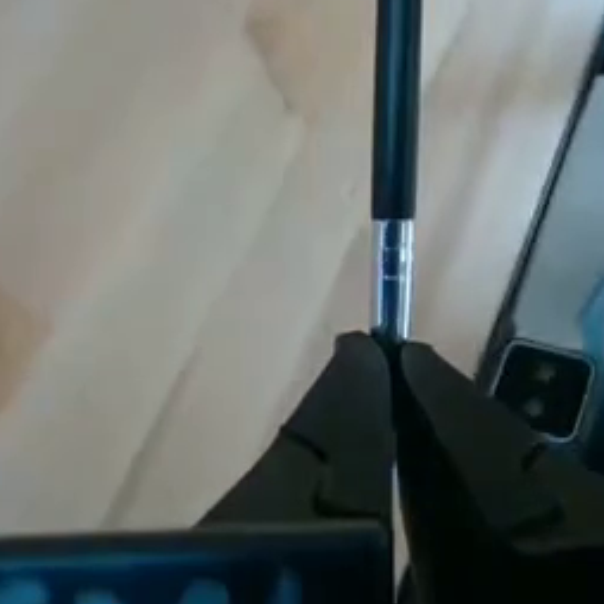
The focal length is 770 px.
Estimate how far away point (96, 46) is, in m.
0.171
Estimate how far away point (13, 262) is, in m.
0.161
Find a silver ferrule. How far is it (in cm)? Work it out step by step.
Location: (393, 231)
Opposite edges: (393, 222), (393, 338)
Span in pixels = 338 − 222 = 116 px
Physical span ≈ 1.6 cm
Depth = focal length × physical span ÷ span in pixels = 770 × 1.6 ÷ 116 = 10.6 cm
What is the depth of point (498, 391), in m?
0.368
